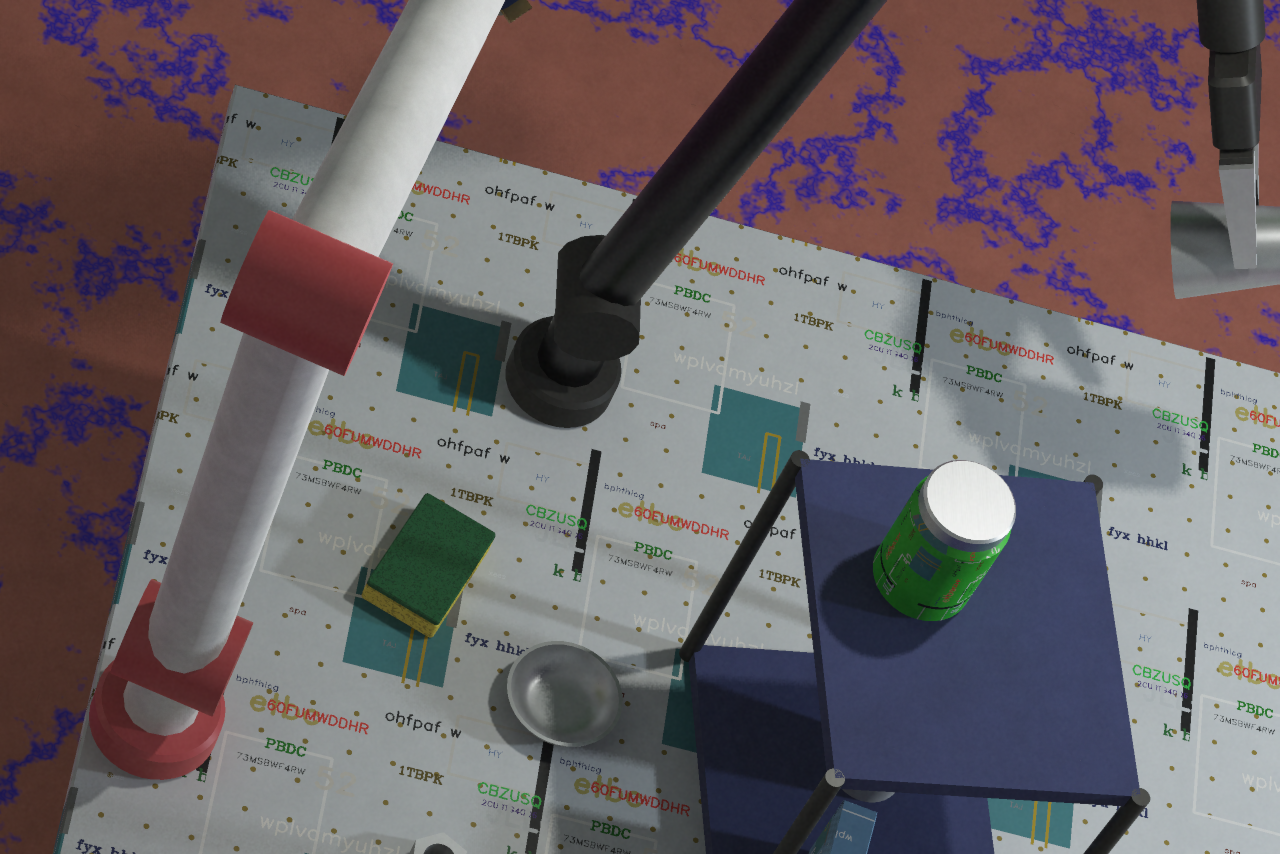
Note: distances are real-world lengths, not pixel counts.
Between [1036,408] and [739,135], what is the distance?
53.7 cm

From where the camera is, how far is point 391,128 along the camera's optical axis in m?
2.700

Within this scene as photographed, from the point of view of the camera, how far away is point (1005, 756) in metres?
3.062

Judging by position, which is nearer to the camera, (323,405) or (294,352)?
(294,352)

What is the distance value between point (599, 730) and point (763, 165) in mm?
1299

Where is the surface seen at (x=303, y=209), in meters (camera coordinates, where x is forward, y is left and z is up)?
(2.624, 0.200, 0.129)

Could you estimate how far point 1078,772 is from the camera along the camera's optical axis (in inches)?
120.92

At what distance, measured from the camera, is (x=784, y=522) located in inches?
136.74

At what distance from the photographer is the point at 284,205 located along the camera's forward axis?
350.4 centimetres

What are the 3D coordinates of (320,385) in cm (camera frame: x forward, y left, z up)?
(267.0, 19.3, 2.5)

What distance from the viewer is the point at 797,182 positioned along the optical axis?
4503mm

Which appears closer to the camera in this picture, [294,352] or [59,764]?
[294,352]

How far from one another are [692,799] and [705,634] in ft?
0.414

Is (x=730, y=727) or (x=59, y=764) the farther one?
(x=59, y=764)

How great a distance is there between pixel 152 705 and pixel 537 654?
324 mm

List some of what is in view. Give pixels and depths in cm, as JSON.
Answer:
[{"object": "jar", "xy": [944, 540], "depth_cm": 302.0}]

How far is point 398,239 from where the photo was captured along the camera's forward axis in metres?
3.517

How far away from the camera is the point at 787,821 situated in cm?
331.0
